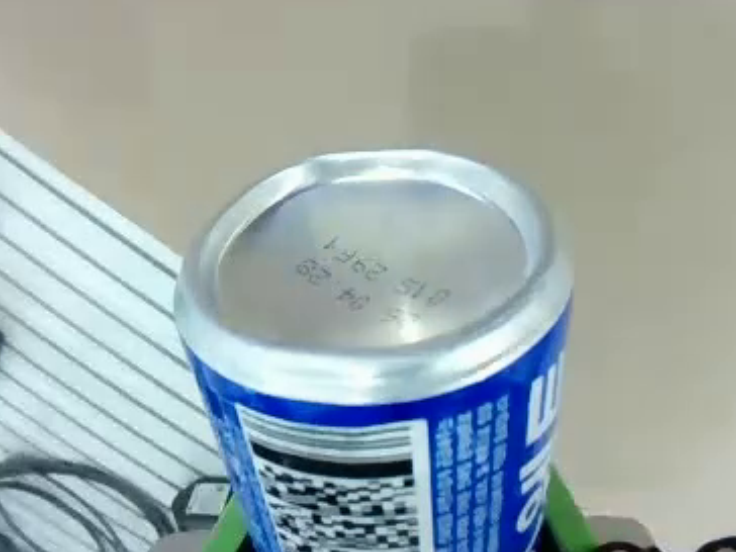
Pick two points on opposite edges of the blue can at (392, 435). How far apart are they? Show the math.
Actual size ≈ 4.3 cm
Edge pixels: (218, 447), (557, 424)
Size in pixels = √((557 - 218)² + (447 - 424)²) = 340 px
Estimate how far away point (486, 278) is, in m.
0.081
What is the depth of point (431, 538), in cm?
8.8
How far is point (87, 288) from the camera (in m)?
0.415
